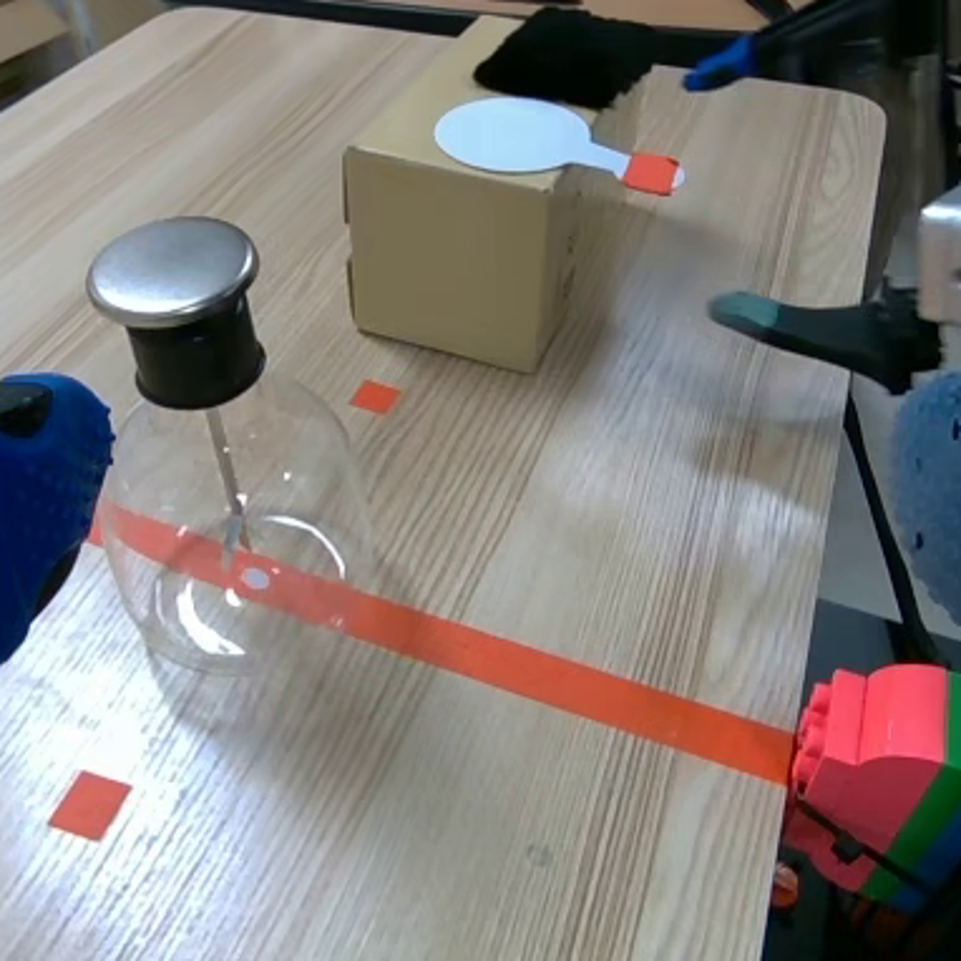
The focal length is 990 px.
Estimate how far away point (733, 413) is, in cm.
45.8
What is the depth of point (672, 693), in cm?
34.9
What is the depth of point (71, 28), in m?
2.26
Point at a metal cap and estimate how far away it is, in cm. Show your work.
Position in the image: (172, 270)
Edges: (88, 293), (254, 252)
Size in pixels = √((254 − 88)² + (293 − 252)²) = 171 px
Actual size ≈ 4.8 cm
Distance from the camera = focal length × actual size / size in pixels = 990 × 4.8 / 171 = 27.8 cm
